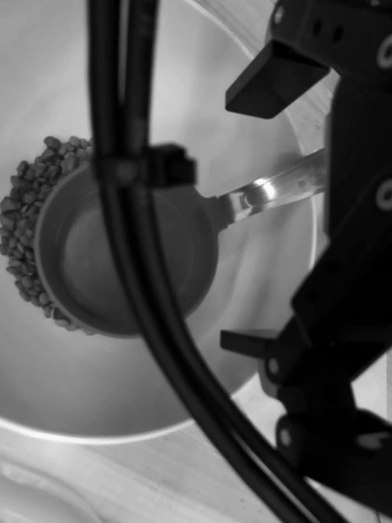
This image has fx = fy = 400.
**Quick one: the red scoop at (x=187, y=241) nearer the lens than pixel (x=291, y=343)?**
No.

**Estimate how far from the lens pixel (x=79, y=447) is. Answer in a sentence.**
Relative to the camera, pixel (x=79, y=447) sits at a depth of 19.9 centimeters.

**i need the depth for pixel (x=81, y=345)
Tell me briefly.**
Pixel (x=81, y=345) lies at roughly 18.2 centimeters from the camera.

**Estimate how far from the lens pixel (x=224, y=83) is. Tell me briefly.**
The depth at pixel (x=224, y=83) is 19.1 centimeters.

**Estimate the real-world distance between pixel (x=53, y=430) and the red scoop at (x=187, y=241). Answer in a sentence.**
The distance separating pixel (x=53, y=430) and the red scoop at (x=187, y=241) is roughly 9.8 centimeters.

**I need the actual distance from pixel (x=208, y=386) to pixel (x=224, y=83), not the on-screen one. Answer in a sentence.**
The vector from pixel (x=208, y=386) to pixel (x=224, y=83) has a length of 14.8 centimeters.

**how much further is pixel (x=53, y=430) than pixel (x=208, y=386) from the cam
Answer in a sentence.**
How much farther pixel (x=53, y=430) is than pixel (x=208, y=386) from the camera: 3.3 centimeters.

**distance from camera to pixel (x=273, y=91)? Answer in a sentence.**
From the look of it, pixel (x=273, y=91) is 14.8 centimeters from the camera.

